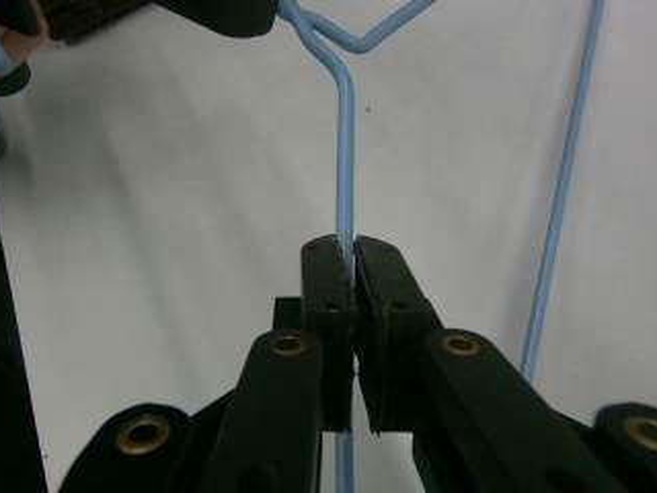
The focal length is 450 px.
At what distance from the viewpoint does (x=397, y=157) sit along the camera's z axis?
200 mm

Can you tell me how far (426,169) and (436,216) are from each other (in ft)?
0.076

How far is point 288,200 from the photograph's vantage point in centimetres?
20.1

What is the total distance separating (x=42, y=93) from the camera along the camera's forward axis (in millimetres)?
254

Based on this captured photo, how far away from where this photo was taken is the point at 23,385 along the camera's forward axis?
0.903 feet

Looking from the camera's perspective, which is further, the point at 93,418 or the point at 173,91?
the point at 173,91

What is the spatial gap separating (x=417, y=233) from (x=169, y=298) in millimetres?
110

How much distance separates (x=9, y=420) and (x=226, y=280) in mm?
172

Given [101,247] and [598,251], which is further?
[101,247]

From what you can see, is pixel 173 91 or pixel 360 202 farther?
pixel 173 91

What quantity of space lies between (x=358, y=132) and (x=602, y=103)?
4.10 inches

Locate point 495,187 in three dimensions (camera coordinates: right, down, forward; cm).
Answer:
(6.9, -2.4, 18.8)

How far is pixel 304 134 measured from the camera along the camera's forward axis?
8.39 inches

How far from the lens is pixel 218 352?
0.587 feet

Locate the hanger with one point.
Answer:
(343, 144)

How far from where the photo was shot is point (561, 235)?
0.577 feet

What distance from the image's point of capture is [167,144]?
22.4 cm

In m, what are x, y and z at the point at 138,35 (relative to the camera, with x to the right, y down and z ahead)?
(-0.113, -0.125, 0.259)
